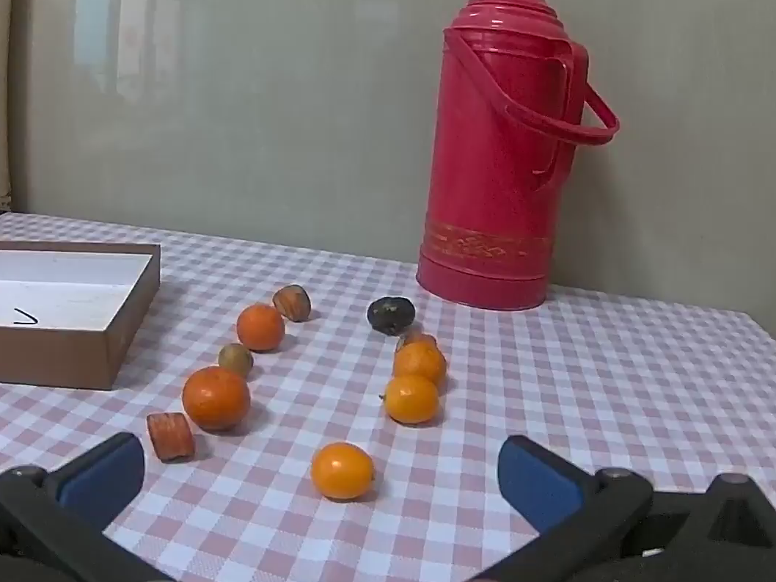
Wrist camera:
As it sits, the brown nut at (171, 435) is 2.5 cm tall.
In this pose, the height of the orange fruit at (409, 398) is 2.8 cm.
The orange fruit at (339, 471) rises 2.6 cm from the work surface.
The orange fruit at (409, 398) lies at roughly 34.2 cm from the camera.
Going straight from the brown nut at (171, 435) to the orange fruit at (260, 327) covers 15.0 cm.
